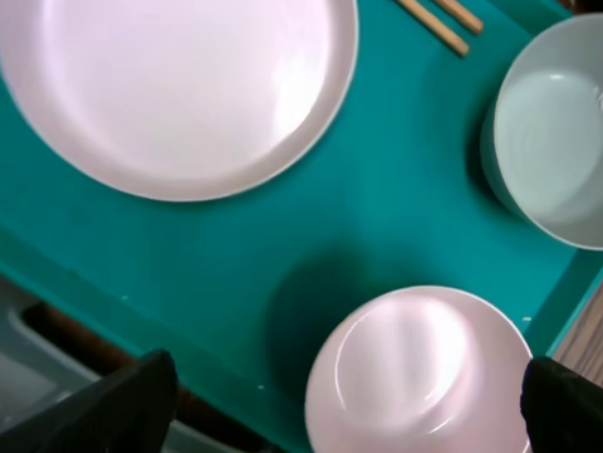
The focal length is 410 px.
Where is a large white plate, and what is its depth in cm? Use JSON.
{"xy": [179, 93], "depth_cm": 23.3}
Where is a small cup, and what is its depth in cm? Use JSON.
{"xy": [597, 130], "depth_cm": 25.3}
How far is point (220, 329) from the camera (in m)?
0.241
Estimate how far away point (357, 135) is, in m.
0.244
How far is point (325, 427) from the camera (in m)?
0.212
